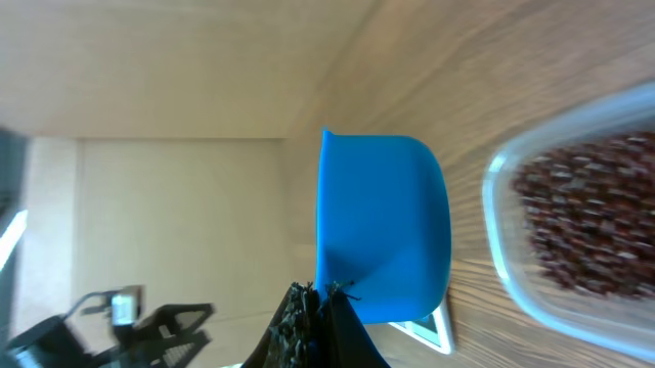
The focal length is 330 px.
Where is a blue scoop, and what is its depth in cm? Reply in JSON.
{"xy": [385, 246], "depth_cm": 10.1}
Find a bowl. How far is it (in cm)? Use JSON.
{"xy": [610, 321], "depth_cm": 16.9}
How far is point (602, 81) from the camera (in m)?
0.218
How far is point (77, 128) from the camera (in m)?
0.850
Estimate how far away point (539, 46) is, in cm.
25.7
